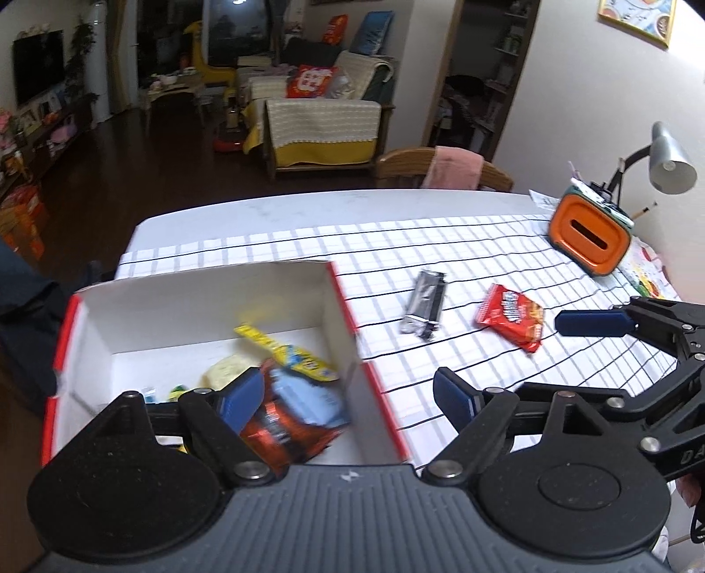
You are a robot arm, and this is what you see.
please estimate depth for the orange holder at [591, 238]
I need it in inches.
It's roughly 21.8 inches from the lens.
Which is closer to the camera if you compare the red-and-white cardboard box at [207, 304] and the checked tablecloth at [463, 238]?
Should be the red-and-white cardboard box.
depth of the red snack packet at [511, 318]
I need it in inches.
Roughly 16.7 inches from the viewpoint.
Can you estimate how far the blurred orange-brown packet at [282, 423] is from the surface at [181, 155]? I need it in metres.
2.655 metres or so.
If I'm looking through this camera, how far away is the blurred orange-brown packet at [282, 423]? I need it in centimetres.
The blurred orange-brown packet at [282, 423] sits about 24.5 centimetres away.
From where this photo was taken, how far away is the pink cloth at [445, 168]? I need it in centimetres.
Estimated at 85.4 centimetres.
